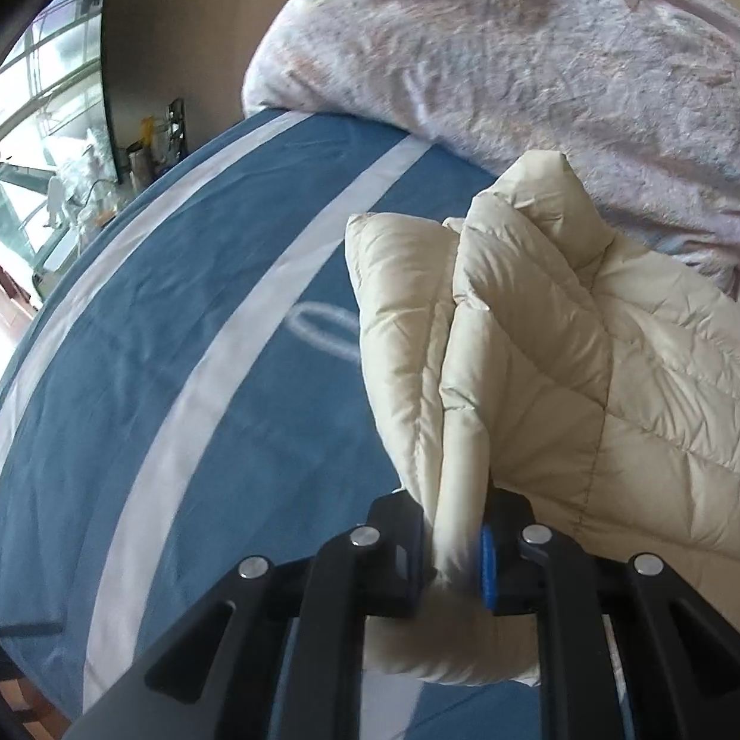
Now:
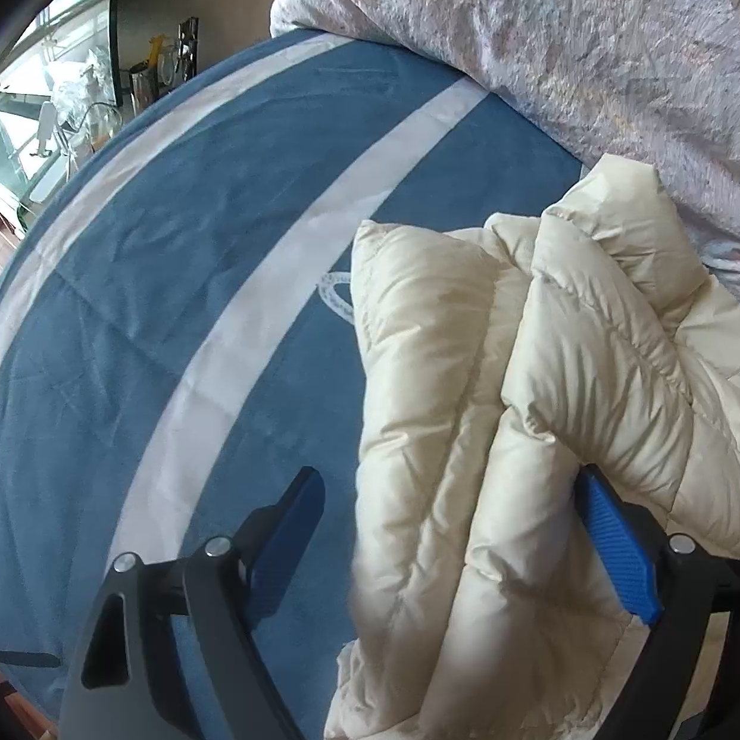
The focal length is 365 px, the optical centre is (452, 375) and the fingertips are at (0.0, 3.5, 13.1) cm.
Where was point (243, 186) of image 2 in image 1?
[227, 246]
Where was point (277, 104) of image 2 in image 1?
[250, 179]
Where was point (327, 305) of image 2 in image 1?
[291, 331]
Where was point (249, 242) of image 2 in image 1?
[232, 288]
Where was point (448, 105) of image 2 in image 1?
[393, 161]
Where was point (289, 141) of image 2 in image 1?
[261, 208]
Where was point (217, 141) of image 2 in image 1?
[206, 213]
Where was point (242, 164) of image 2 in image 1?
[225, 229]
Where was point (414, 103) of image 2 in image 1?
[363, 165]
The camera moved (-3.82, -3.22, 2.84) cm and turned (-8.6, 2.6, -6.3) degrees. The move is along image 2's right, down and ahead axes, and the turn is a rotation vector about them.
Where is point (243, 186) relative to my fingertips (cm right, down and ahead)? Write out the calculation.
Same point in image 1: (227, 246)
Lens distortion: too large to triangulate
Estimated depth ≈ 15.0 cm
Right of the camera ≈ -11.0 cm
Down from the camera ≈ -10.0 cm
Offset = (right, down, depth) - fingertips = (-11.0, -10.0, 15.0) - (0.0, 3.5, 13.1) = (-11.0, -13.5, 1.9) cm
Is that point where the fingertips would close? no
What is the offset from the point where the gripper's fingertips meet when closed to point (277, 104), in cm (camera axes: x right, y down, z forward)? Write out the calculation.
Same point in image 1: (250, 179)
Lens distortion: too large to triangulate
Estimated depth ≈ 16.8 cm
Right of the camera ≈ -11.4 cm
Down from the camera ≈ -17.7 cm
Offset = (right, down, depth) - fingertips = (-11.4, -17.7, 16.8) - (0.0, 3.5, 13.1) = (-11.4, -21.2, 3.7) cm
Is that point where the fingertips would close? no
